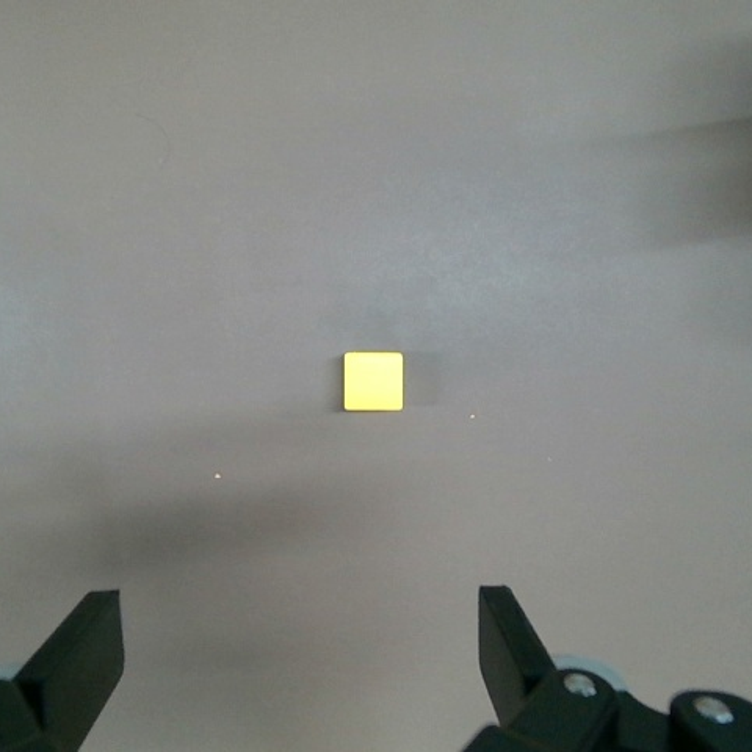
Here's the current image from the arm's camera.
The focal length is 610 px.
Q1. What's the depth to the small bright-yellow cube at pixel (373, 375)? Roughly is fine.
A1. 20 inches

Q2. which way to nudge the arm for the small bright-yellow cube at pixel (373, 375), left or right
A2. right

